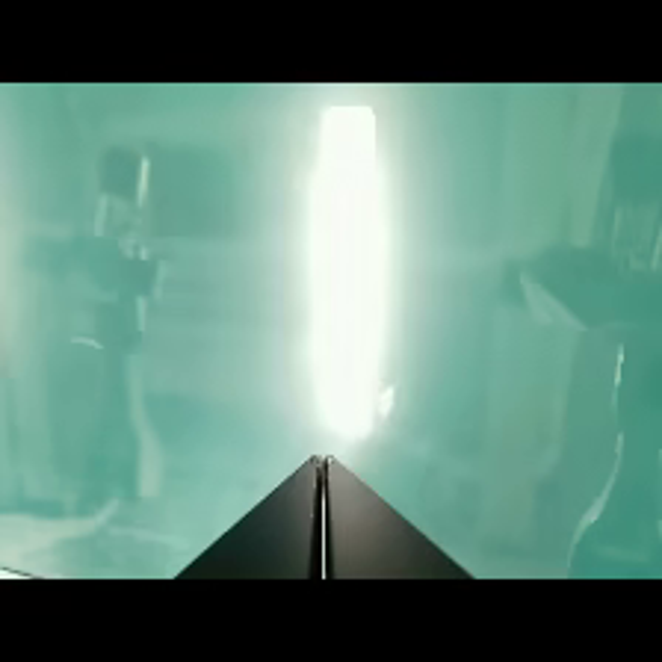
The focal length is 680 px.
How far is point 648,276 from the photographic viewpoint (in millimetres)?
298

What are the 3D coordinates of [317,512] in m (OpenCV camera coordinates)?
(0.006, 0.030, 0.141)

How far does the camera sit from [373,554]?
0.112 meters

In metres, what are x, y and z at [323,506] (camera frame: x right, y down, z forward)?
(0.008, 0.030, 0.144)

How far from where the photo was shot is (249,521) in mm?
127

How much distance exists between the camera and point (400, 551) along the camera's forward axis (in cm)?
11.3

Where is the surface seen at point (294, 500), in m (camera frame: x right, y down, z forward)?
(0.001, 0.027, 0.137)

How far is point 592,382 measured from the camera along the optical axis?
1.050 feet

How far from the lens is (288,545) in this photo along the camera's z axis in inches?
4.61

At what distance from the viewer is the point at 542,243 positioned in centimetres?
31.1

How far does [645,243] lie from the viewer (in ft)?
0.968

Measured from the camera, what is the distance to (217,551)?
115 millimetres
